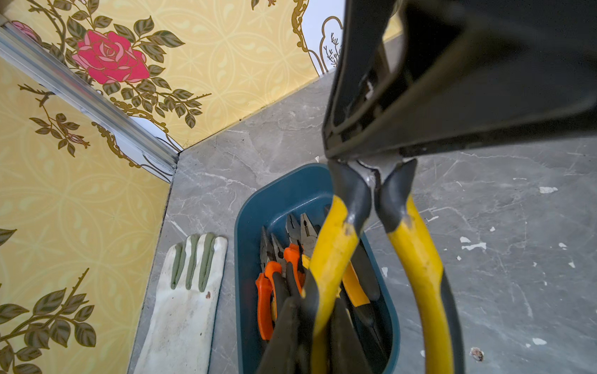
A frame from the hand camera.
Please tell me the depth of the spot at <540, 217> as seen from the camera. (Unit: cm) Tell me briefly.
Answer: Maybe 24.0 cm.
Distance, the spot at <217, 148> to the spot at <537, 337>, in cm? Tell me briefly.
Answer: Around 60.5 cm, point to point.
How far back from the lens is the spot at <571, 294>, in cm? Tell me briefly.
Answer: About 20.6 cm from the camera.
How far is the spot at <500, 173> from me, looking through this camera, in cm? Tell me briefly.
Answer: About 27.6 cm.
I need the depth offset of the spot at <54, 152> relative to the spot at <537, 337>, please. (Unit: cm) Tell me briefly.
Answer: Estimated 26.1 cm.
